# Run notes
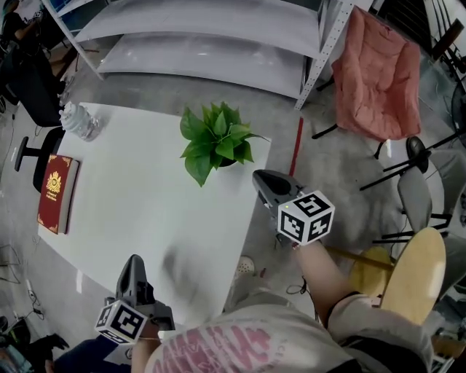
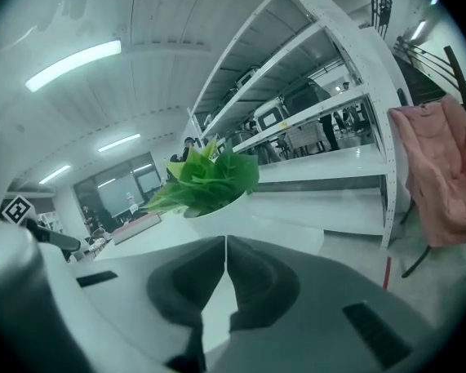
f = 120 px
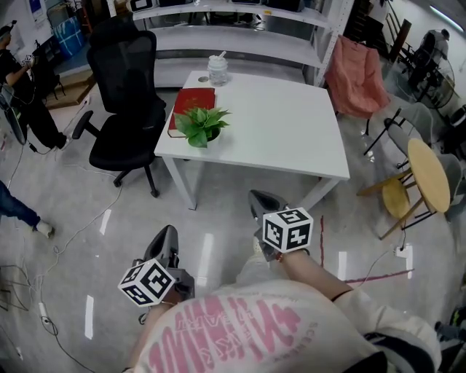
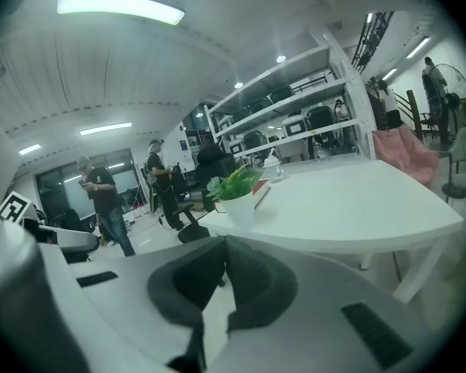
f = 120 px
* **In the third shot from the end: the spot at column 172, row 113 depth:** 292 centimeters
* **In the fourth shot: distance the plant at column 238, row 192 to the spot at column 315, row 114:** 140 centimeters
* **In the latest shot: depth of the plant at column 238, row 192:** 36 centimeters
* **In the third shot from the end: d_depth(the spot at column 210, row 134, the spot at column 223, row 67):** 87 centimeters
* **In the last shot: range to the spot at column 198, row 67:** 163 centimeters
